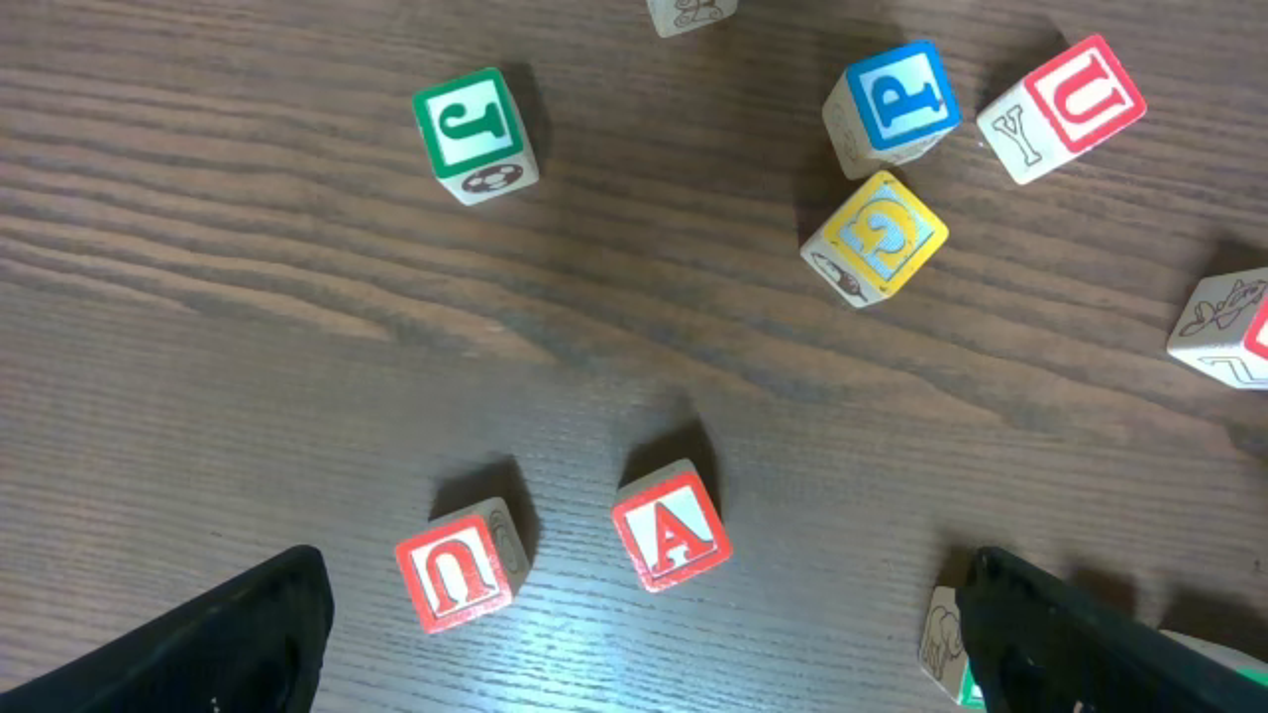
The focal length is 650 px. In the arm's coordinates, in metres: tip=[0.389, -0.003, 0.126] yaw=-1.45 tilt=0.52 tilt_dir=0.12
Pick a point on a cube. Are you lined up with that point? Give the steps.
Cube: pixel (674, 533)
Where the gripper would land: (634, 486)
Offset right in the image ≈ 0.012 m
Offset up in the image ≈ -0.014 m
Image right, in the arm's axes = (cos(yaw), sin(yaw)) = (cos(-1.45), sin(-1.45)) = (0.121, -0.993)
Image up, in the arm's axes = (-sin(yaw), cos(yaw)) = (0.993, 0.121)
Move = offset right × image right + offset up × image up = 0.012 × (0.121, -0.993) + (-0.014) × (0.993, 0.121) = (-0.012, -0.014) m
Goal = tip + move = (0.389, -0.003) + (-0.012, -0.014) = (0.377, -0.017) m
Distance to move = √((-0.012)² + (-0.014)²) = 0.018 m
Lined up (within 0.02 m)? 0.018 < 0.02, so yes
